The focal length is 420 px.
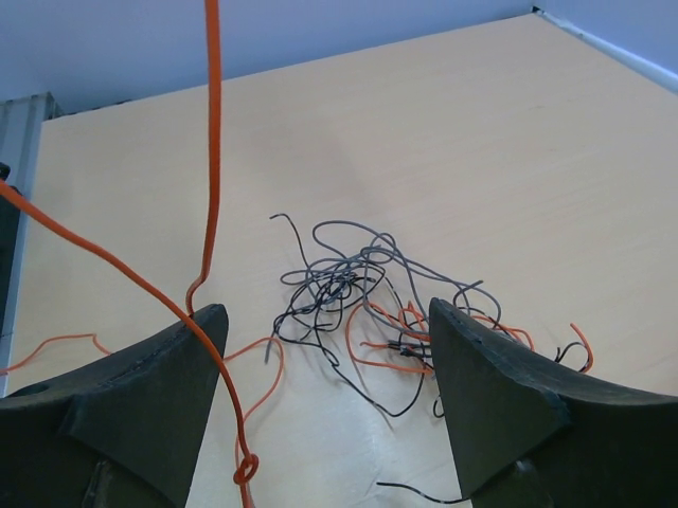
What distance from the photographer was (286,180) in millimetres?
409

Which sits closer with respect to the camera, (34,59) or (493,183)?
(493,183)

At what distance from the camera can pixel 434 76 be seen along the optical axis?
0.523m

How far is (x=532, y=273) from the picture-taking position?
1.067 ft

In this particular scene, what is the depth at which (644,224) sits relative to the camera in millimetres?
352

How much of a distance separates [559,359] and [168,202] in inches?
13.89

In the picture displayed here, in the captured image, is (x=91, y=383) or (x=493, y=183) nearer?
(x=91, y=383)

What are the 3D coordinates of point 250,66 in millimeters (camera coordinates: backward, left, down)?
(-584, 127, -268)

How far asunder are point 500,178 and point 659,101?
0.246 m

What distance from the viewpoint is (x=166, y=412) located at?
9.8 cm

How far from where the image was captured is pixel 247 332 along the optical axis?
0.303 meters

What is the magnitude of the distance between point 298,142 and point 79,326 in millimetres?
268

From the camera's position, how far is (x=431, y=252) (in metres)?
0.343

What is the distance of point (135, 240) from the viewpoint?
36.6 cm

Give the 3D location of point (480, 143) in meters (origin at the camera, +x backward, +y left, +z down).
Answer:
(-0.432, -0.144, -0.118)

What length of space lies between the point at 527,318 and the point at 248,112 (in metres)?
0.373

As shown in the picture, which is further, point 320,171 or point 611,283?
point 320,171

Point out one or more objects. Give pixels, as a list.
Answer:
- lifted orange cable (213,139)
